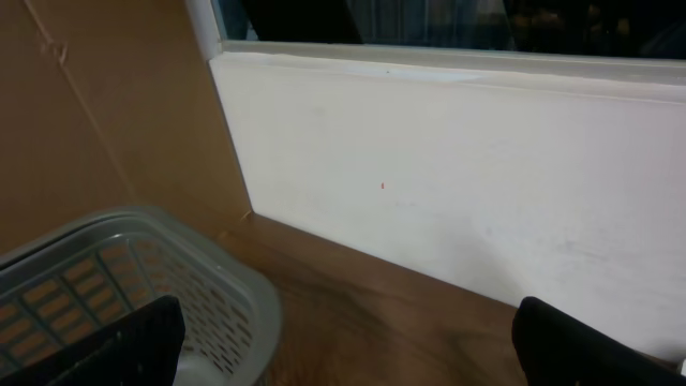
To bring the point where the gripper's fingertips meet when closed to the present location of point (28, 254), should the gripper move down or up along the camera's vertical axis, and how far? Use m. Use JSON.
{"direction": "down", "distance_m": 0.027}

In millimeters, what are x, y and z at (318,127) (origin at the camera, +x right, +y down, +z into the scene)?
(-45, -111, 584)

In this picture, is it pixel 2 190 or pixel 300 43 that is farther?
pixel 300 43

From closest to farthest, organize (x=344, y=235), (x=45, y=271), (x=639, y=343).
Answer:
1. (x=45, y=271)
2. (x=639, y=343)
3. (x=344, y=235)

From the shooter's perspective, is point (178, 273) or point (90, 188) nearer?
point (178, 273)

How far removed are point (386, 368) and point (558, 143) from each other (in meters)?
0.38

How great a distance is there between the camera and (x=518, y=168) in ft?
1.46

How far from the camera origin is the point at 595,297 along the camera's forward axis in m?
0.48

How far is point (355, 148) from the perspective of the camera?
1.862 ft

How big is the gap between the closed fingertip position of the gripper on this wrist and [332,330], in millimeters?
499

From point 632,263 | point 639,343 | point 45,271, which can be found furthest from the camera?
point 639,343

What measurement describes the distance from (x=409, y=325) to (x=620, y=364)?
20.74 inches

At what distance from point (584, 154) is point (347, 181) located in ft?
1.15

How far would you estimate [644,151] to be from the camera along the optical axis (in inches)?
14.29

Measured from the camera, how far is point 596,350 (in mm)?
65

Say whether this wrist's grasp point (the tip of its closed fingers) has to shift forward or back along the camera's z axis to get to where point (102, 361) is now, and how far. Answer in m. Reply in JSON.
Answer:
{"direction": "back", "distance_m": 0.029}

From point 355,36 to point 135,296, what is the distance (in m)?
0.46

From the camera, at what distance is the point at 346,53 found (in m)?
0.51

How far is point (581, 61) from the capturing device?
14.96 inches

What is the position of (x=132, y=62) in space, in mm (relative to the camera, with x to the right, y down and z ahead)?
(-324, -199, 524)

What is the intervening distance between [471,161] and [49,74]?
56.5 centimetres

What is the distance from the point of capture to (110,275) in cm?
40.2

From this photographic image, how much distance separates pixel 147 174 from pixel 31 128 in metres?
0.17

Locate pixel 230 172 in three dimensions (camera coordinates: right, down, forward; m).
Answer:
(-0.245, -0.046, 0.745)

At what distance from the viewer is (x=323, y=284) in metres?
0.64

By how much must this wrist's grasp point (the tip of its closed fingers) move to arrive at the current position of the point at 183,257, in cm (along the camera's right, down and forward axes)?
(-15.9, 3.0, 24.9)
